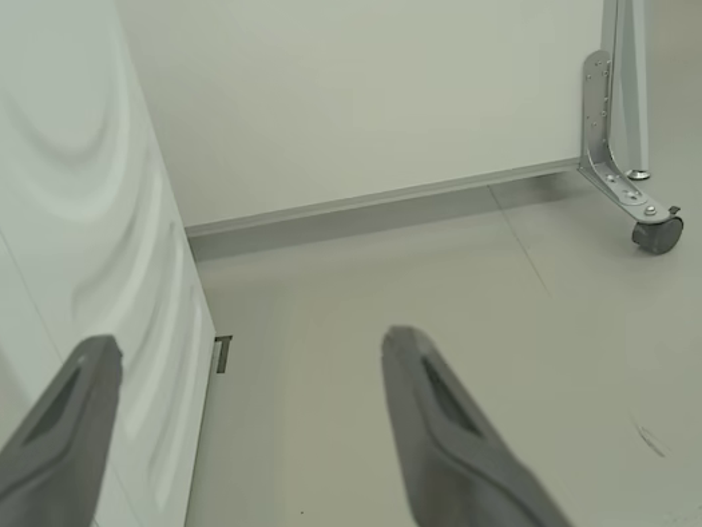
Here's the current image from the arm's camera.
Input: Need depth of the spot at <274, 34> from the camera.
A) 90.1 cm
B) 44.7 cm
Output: A)
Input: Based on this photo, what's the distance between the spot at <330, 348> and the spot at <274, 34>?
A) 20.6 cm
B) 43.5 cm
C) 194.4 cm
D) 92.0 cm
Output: B)
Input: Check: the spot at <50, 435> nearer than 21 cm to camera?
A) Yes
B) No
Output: A)
